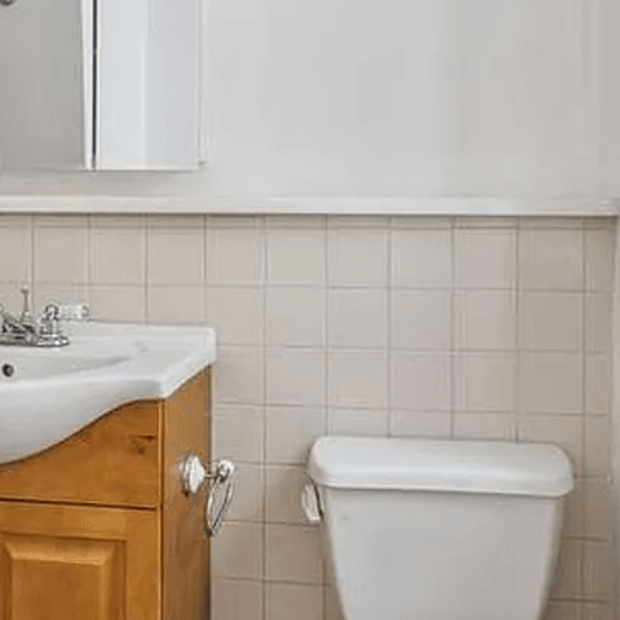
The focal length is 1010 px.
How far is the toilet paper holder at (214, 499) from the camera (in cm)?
179.0
